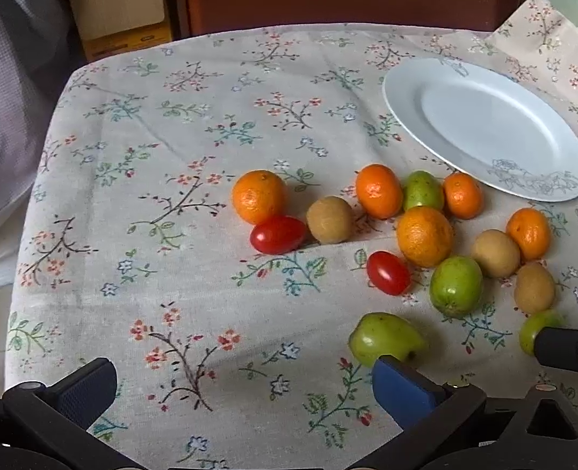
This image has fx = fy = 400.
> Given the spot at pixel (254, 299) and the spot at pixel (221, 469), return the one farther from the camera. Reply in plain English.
The spot at pixel (254, 299).
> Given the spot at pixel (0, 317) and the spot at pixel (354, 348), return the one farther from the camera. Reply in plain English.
The spot at pixel (0, 317).
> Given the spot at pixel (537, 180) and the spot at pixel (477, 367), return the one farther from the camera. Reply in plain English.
The spot at pixel (537, 180).
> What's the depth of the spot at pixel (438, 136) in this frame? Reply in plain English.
Somewhere near 29.1 centimetres.
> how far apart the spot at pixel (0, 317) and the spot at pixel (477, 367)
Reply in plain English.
I get 65.5 centimetres.
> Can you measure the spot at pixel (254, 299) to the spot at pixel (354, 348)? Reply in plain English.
5.8 centimetres or so.
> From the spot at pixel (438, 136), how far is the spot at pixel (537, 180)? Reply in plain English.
They're about 8.8 centimetres apart.
